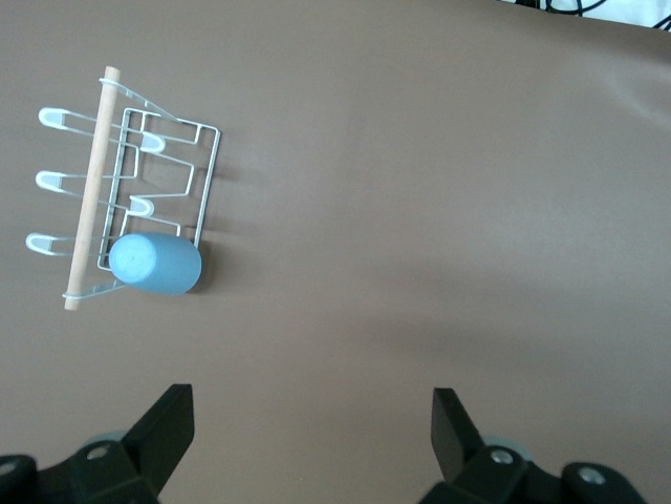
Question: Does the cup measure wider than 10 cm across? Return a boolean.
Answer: False

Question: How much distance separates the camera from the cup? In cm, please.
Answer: ~43.6 cm.

